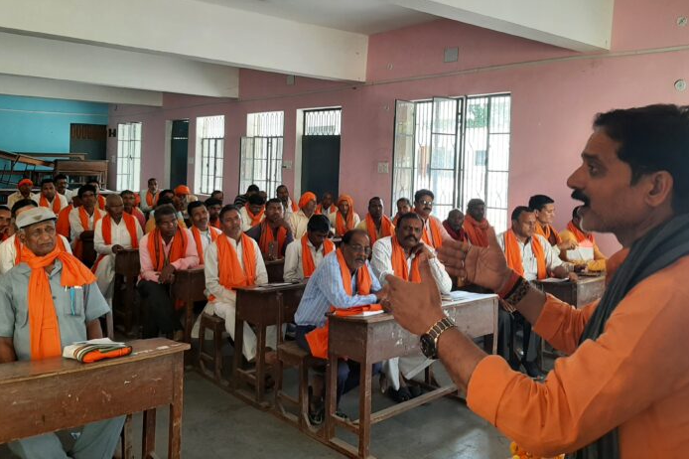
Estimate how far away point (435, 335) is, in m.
0.941
